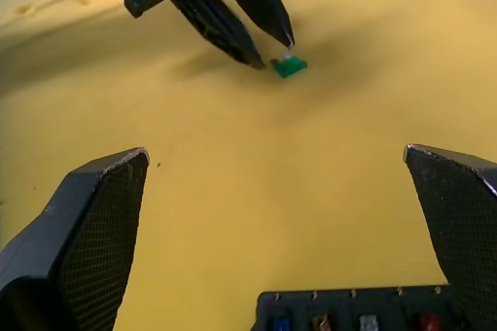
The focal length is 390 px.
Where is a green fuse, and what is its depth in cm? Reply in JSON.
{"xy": [292, 64], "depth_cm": 25.1}
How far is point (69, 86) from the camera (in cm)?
26.8
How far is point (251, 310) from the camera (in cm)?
15.9
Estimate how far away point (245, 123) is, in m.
0.224
